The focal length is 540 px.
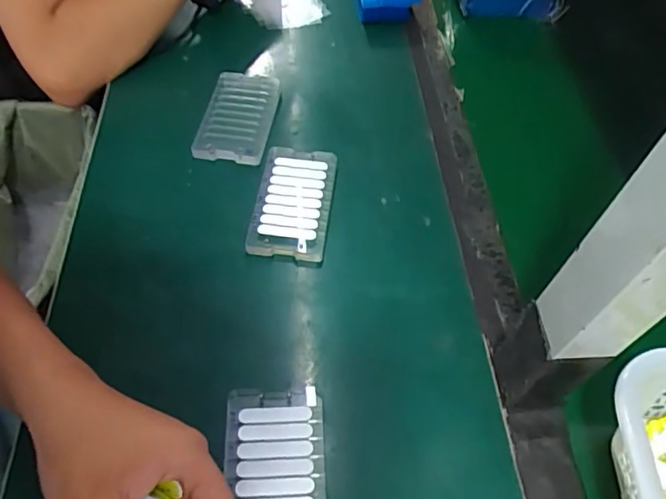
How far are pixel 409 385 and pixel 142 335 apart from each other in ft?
0.694

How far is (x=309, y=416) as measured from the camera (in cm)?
38.3

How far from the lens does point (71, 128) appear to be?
30.34 inches

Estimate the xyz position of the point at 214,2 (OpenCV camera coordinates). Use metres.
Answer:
(-0.146, -0.303, 0.663)

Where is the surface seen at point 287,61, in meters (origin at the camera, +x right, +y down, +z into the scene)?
(-0.054, -0.222, 0.638)

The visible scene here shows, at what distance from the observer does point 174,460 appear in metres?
0.288

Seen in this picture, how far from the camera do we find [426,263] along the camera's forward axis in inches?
18.59

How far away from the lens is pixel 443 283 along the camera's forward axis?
0.460 metres

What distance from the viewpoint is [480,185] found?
1.746 feet

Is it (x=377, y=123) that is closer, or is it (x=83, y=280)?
(x=83, y=280)

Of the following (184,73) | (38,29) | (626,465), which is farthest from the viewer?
(184,73)

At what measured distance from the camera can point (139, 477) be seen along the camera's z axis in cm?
28.4

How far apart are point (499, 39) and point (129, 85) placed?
482 mm

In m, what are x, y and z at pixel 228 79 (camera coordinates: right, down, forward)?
(-0.114, -0.184, 0.585)

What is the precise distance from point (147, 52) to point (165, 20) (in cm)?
4.4

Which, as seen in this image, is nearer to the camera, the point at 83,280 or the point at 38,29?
the point at 83,280

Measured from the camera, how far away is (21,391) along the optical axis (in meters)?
0.299

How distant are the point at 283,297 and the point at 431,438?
160mm

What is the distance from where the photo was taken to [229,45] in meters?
0.652

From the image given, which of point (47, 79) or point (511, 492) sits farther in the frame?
point (47, 79)

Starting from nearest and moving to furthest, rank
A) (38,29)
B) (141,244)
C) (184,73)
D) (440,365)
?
(440,365) → (141,244) → (38,29) → (184,73)

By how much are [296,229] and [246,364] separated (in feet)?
0.413

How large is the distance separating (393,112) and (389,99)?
23mm
